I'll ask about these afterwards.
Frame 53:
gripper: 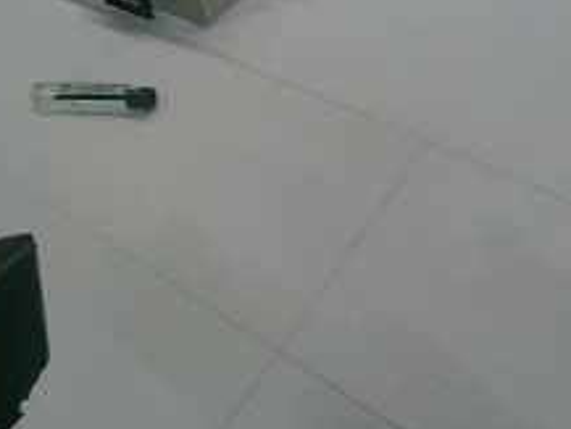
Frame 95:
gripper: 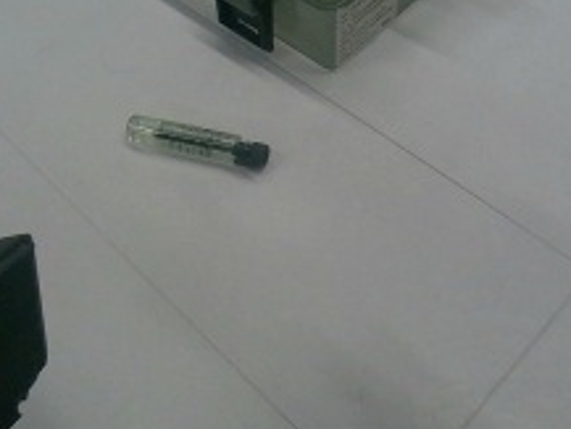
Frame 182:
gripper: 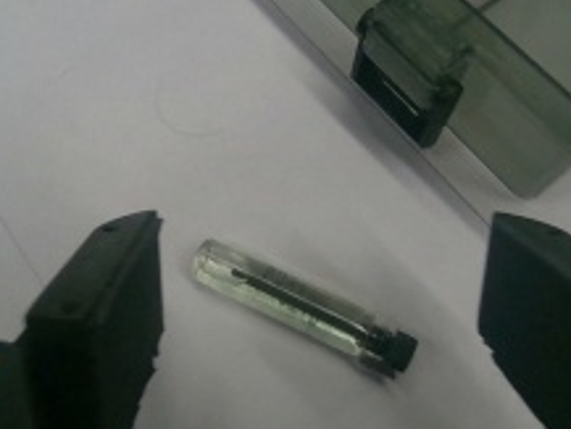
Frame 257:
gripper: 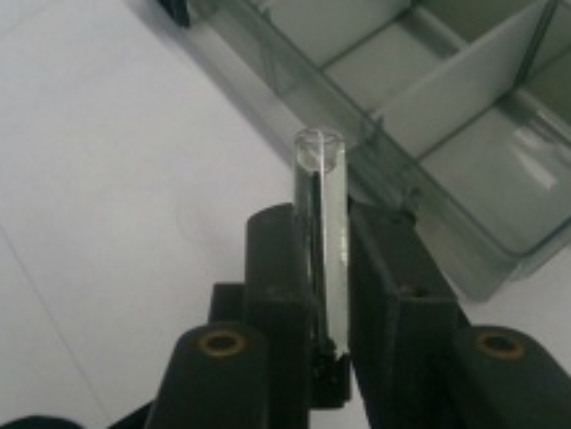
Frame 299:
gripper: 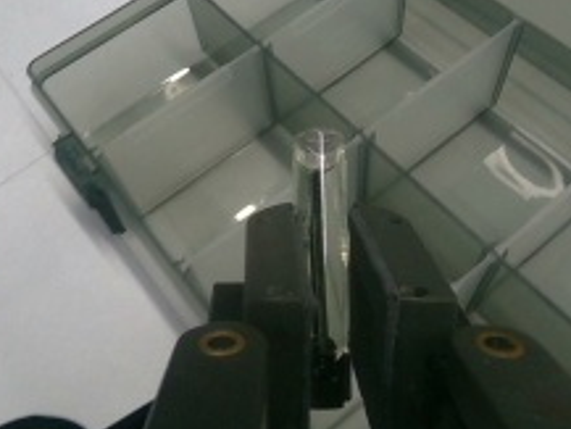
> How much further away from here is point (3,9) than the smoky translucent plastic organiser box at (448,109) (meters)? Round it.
0.08m
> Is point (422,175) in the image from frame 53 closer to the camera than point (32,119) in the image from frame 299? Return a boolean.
true
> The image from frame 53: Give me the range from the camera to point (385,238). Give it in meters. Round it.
0.19m
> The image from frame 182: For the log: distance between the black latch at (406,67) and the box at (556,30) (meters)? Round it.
0.06m
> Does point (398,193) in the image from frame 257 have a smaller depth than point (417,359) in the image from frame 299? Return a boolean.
false
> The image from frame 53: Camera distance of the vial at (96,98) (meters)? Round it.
0.23m
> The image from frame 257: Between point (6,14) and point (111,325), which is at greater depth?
point (6,14)
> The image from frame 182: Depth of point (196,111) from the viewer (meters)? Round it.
0.15m
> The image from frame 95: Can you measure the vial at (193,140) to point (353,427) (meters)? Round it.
0.11m
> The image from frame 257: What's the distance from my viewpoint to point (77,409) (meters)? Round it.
0.16m
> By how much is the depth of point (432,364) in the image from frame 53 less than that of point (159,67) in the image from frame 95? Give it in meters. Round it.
0.06m
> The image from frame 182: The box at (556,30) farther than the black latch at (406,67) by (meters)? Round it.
0.03m
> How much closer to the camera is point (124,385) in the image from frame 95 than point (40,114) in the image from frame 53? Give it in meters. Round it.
0.07m
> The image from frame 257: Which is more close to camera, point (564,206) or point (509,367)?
point (509,367)
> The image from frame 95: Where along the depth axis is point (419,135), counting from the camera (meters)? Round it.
0.20m
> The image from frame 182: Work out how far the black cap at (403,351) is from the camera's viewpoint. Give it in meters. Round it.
0.12m
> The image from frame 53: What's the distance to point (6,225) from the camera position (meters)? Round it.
0.21m
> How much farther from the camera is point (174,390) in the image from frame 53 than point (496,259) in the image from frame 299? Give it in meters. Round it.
0.03m
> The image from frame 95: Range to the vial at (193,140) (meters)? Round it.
0.20m
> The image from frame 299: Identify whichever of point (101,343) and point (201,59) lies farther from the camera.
point (201,59)
